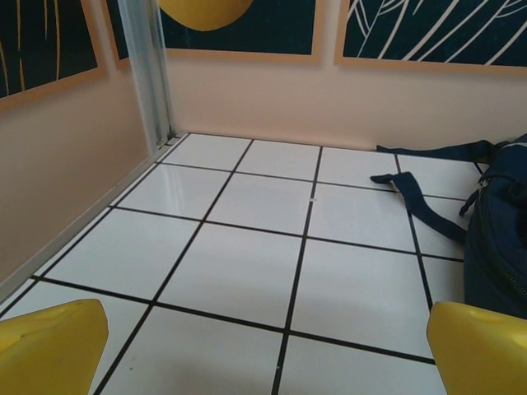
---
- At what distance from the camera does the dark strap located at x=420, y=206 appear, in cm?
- Approximately 33.0 cm
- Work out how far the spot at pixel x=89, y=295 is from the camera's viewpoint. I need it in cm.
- Approximately 24.5 cm
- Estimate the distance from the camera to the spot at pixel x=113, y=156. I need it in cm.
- Approximately 42.1 cm
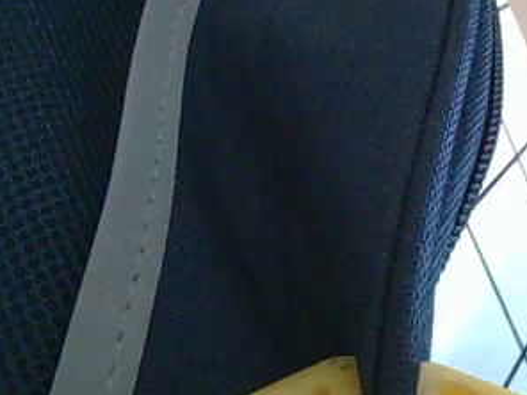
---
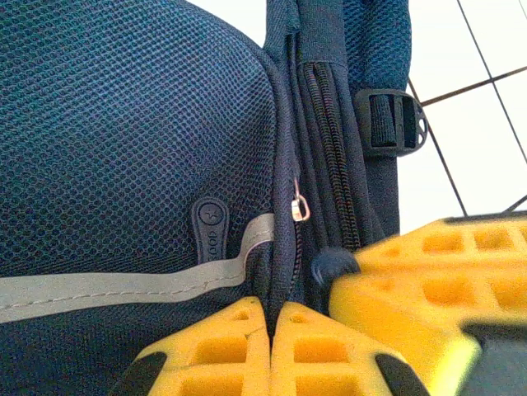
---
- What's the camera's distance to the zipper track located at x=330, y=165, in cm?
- Approximately 13.4 cm
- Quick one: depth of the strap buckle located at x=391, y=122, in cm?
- Approximately 15.2 cm
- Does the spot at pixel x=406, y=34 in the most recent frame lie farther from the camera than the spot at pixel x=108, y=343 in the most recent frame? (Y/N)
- Y
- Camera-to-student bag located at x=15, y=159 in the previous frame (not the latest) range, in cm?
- Approximately 13.1 cm
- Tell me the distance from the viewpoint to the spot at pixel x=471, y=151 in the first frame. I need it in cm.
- Approximately 43.7 cm
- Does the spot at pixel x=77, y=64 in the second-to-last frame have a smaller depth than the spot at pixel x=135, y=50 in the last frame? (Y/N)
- N
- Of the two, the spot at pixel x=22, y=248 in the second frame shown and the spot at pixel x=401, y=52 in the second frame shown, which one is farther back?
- The spot at pixel x=22, y=248 in the second frame shown
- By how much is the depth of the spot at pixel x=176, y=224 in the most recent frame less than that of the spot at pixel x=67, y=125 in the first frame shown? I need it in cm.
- 24.0 cm
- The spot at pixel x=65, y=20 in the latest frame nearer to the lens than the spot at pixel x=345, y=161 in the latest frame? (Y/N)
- Y
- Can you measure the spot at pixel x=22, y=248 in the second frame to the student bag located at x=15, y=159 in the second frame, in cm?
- Approximately 1.7 cm
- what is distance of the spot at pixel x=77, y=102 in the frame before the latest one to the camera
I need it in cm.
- Approximately 13.8 cm
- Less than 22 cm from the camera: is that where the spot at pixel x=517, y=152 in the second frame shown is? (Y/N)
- N
